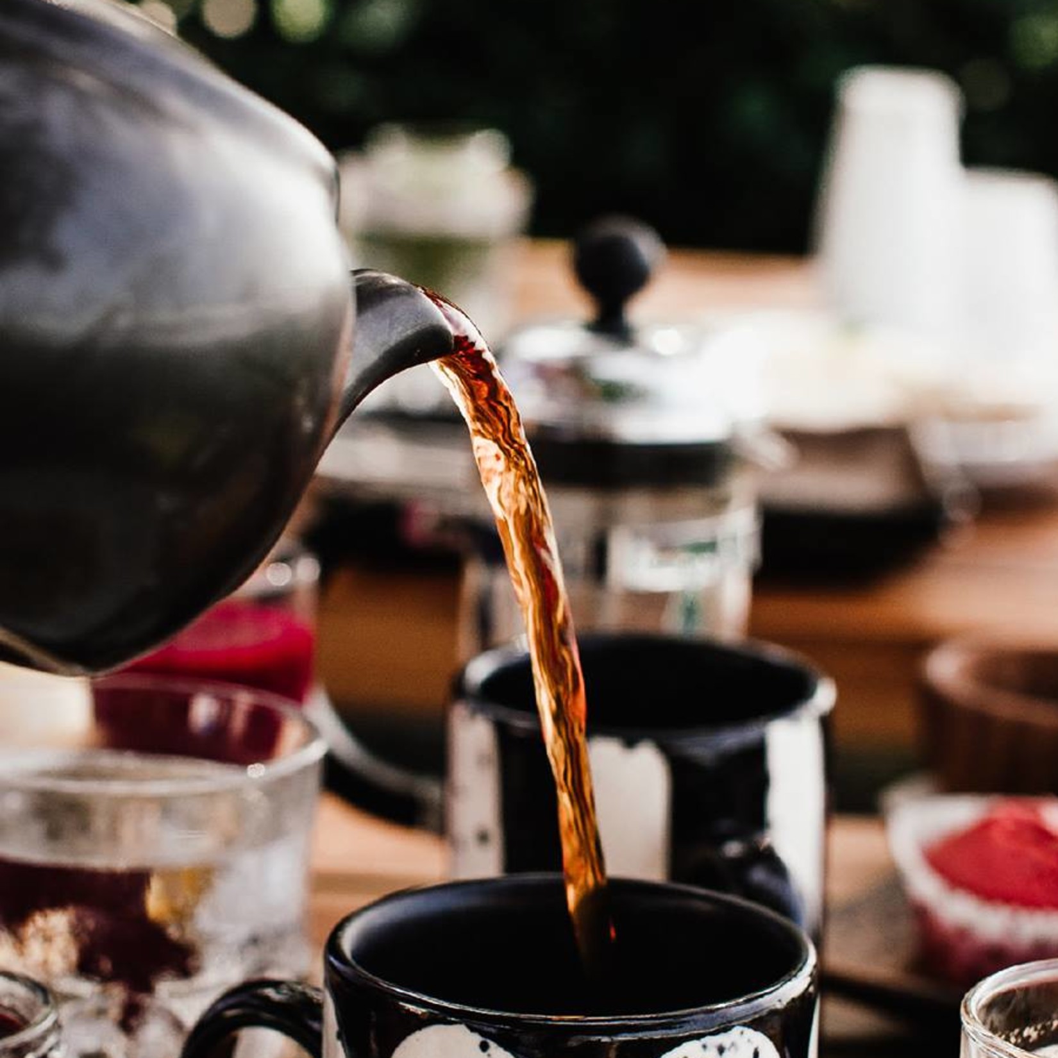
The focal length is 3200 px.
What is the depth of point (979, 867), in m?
0.85
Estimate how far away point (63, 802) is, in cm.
72.9
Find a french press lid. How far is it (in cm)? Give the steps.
Position in the image: (626, 380)
Endpoints: (574, 242), (675, 483)
Apparent size = sqrt((675 - 574)**2 + (483 - 242)**2) = 261 px
Real size ~ 8.2 cm
Distance from the camera = focal length * real size / apparent size = 3200 * 8.2 / 261 = 100.5 cm
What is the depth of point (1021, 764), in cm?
96.0
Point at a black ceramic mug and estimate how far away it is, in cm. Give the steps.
Position in the image: (655, 767)
Endpoints: (449, 751), (823, 780)
Apparent size = sqrt((823 - 449)**2 + (780 - 751)**2) = 375 px
Real size ~ 8.4 cm
Distance from the camera = focal length * real size / apparent size = 3200 * 8.4 / 375 = 71.7 cm
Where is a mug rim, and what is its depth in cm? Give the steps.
Position in the image: (569, 1020)
Endpoints: (324, 952), (815, 973)
Apparent size = sqrt((815 - 324)**2 + (973 - 952)**2) = 491 px
Real size ~ 9.1 cm
Distance from the camera = focal length * real size / apparent size = 3200 * 9.1 / 491 = 59.3 cm
